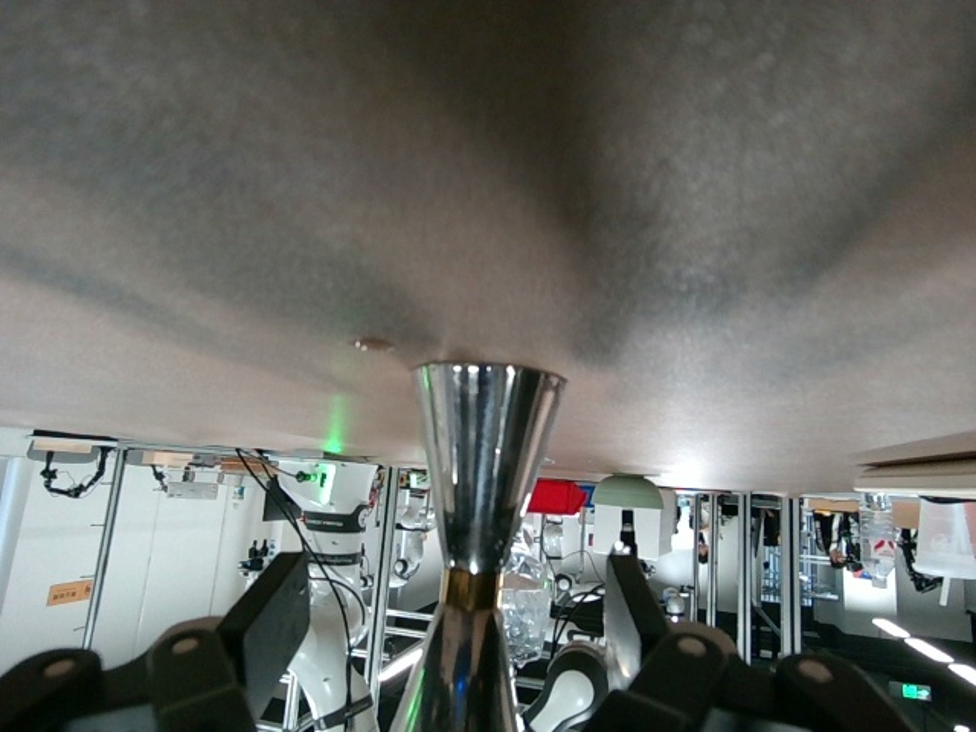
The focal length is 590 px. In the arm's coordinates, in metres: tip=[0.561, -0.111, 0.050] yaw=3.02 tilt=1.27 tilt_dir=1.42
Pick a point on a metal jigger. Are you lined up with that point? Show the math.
Metal jigger: at (479, 458)
Where the gripper would land if it went straight down: (467, 407)
Offset right in the picture ~ 0.005 m
Offset up in the picture ~ 0.030 m, ignoring height (the point only appears below the landing spot because of the viewpoint)
Picture right, in the arm's axes = (cos(yaw), sin(yaw)) = (cos(3.02), sin(3.02)) = (-0.993, 0.121)
Picture up, in the arm's axes = (-sin(yaw), cos(yaw)) = (-0.121, -0.993)
Move = offset right * picture right + offset up * picture up = 0.005 * (-0.993, 0.121) + 0.030 * (-0.121, -0.993) = (-0.009, -0.029) m
New position = tip + move = (0.561, -0.111) + (-0.009, -0.029) = (0.552, -0.140) m
Length of the move = sqrt((-0.009)**2 + (-0.029)**2) = 0.030 m
Lined up (within 0.02 m)? 0.030 >= 0.02, so no
